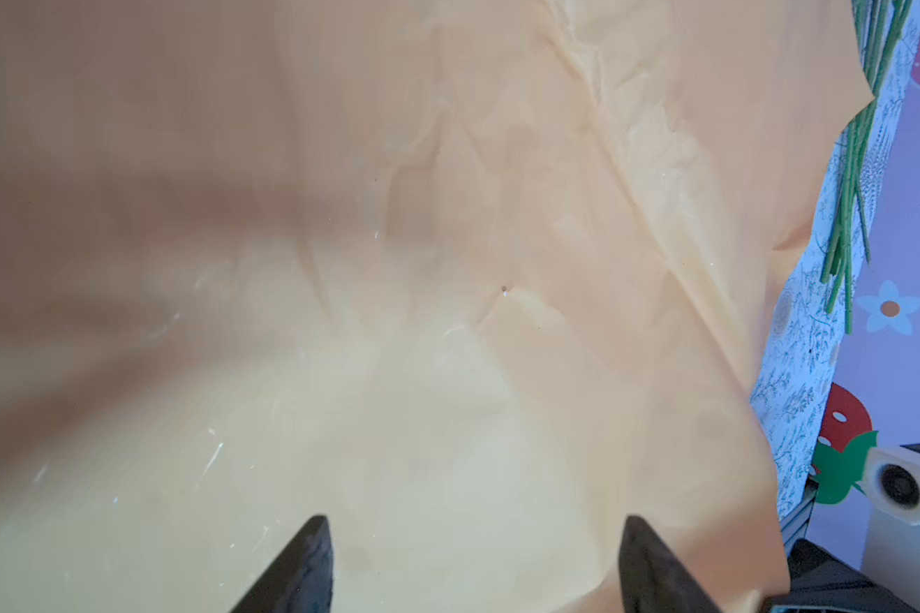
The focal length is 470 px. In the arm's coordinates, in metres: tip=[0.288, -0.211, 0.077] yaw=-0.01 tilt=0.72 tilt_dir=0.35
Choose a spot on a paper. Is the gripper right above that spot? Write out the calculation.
Paper: pixel (332, 149)
Where the gripper would land: (340, 411)
Offset right in the picture ~ 0.001 m
Offset up in the picture ~ 0.072 m
Picture right, in the arm's axes = (cos(yaw), sin(yaw)) = (cos(-0.01), sin(-0.01)) = (1.000, -0.010)
Picture up, in the arm's axes = (-sin(yaw), cos(yaw)) = (0.010, 1.000)
Move = offset right * picture right + offset up * picture up = 0.001 * (1.000, -0.010) + 0.072 * (0.010, 1.000) = (0.002, 0.072) m
Goal = tip + move = (0.288, -0.211) + (0.002, 0.072) = (0.290, -0.139) m
Length of the move = sqrt(0.002**2 + 0.072**2) = 0.072 m
Lined up (within 0.02 m)? 0.072 >= 0.02, so no
